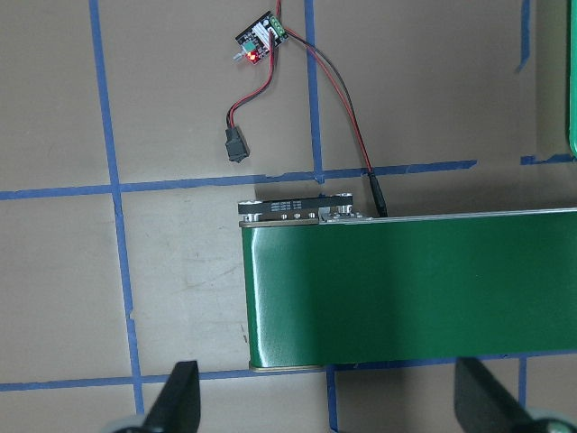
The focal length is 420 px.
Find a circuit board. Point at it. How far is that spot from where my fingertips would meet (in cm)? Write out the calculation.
Where the fingertips would meet: pixel (323, 368), depth ≈ 16.0 cm
Circuit board: pixel (253, 41), depth ≈ 46.7 cm
Ahead = object depth - fingertip depth = 46.7 - 16.0 = 30.7 cm
Right of the fingertips ≈ -5.4 cm
Down from the fingertips ≈ -25.5 cm
Distance = sqrt(ahead^2 + right^2 + down^2) = sqrt(30.7^2 + (-5.4)^2 + (-25.5)^2) = 40.3 cm
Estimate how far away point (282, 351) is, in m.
0.436
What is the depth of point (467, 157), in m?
0.490
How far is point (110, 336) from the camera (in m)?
0.514
